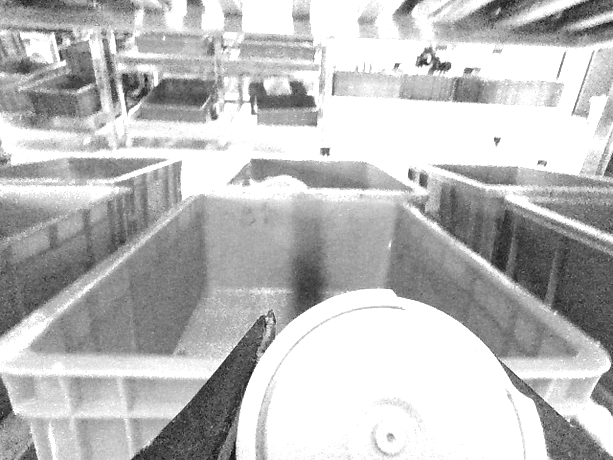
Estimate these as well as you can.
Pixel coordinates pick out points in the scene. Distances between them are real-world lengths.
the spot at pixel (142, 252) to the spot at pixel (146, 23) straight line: 29 inches
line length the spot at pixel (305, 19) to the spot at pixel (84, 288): 32 inches
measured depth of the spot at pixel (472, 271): 14 inches
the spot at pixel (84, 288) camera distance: 10 inches
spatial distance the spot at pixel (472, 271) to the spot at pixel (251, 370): 12 inches
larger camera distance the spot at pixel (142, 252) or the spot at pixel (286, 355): the spot at pixel (142, 252)
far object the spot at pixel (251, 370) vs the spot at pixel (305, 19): the spot at pixel (305, 19)
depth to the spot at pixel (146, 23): 33 inches
